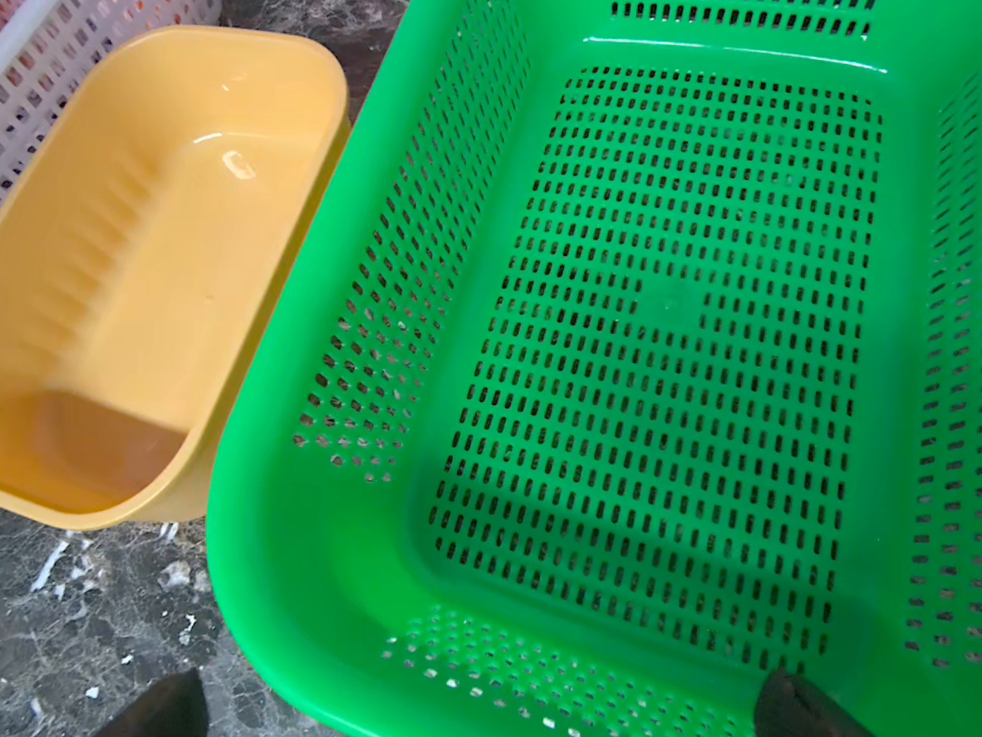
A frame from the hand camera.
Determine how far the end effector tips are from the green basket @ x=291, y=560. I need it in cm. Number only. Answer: 10.7
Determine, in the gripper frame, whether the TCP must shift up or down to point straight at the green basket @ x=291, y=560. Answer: down
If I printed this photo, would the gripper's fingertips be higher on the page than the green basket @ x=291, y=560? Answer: no
